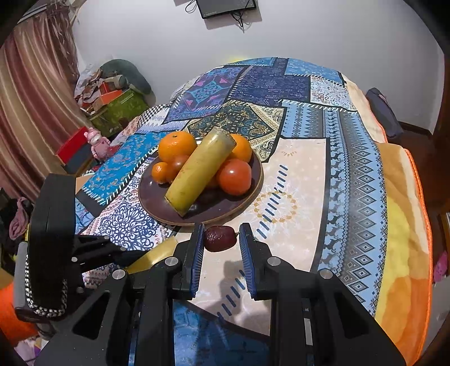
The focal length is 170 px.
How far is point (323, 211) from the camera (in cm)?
17.7
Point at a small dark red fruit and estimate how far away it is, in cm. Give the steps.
Pixel: (218, 239)
Edge pixels: (219, 225), (221, 251)
Size in the image = sqrt((221 - 219)^2 + (251 - 225)^2) = 26 px
Real size ≈ 1.8 cm
Depth = focal length * real size / size in the image = 170 * 1.8 / 26 = 11.8 cm
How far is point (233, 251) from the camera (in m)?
0.181
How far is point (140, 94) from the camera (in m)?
1.424
